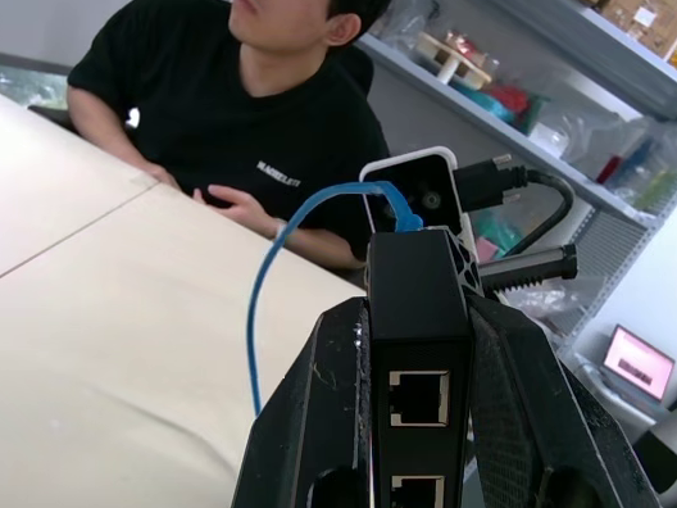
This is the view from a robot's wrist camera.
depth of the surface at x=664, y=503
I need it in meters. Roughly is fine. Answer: 0.30
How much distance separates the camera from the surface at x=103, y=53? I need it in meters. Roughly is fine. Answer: 0.88
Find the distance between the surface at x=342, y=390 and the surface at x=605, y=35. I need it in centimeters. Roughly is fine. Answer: 157
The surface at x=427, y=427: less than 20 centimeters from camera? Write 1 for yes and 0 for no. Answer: 1
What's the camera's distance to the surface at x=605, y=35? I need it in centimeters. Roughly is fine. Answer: 133
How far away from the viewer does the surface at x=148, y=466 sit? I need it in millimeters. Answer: 283
